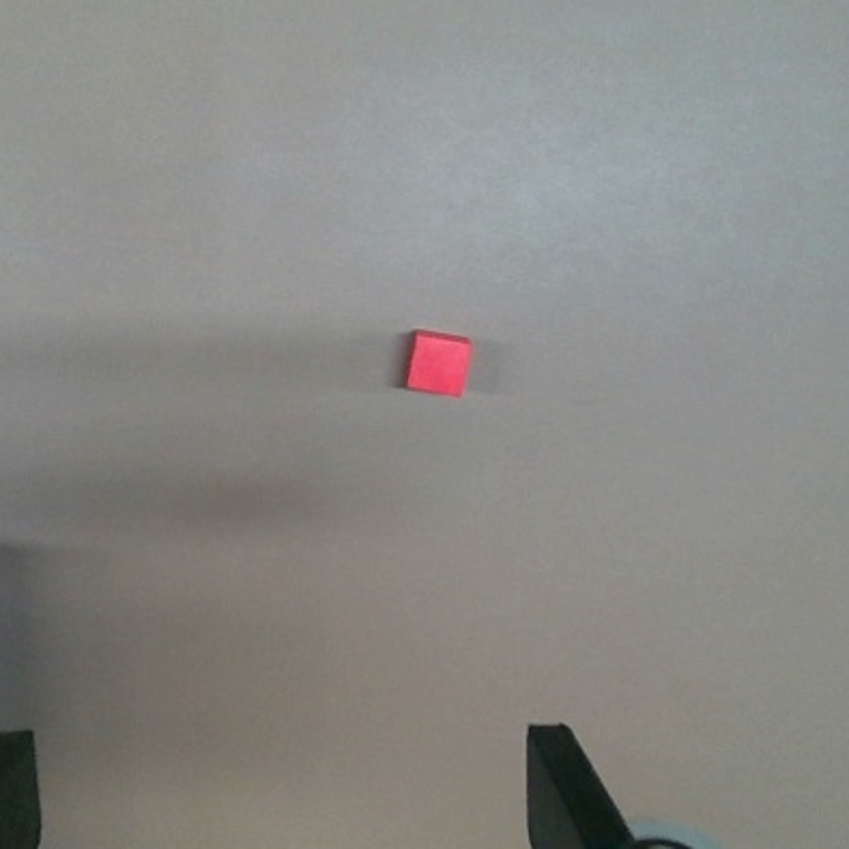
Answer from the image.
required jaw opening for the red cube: 1.4 inches.
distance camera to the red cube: 20.7 inches.
